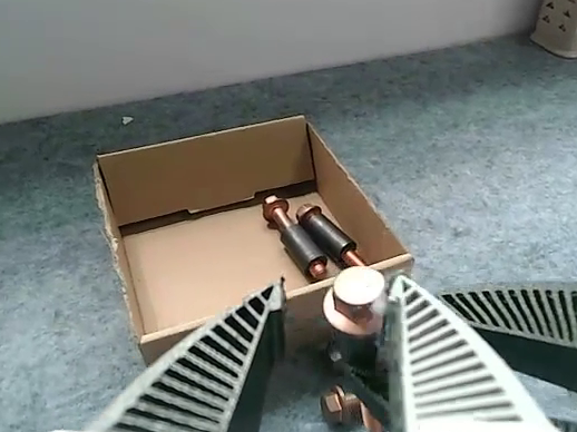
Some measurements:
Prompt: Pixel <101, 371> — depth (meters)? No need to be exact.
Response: It's roughly 0.28 meters from the lens.

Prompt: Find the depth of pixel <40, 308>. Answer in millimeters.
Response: Looks like 313 millimeters.

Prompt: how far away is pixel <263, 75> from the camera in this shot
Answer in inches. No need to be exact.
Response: 21 inches from the camera.

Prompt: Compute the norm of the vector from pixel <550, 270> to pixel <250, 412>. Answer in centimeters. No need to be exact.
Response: About 31 centimeters.

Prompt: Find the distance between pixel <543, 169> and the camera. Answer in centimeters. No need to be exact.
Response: It's 42 centimeters away.

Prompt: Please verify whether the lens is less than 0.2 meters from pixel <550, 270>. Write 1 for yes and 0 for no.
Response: 0

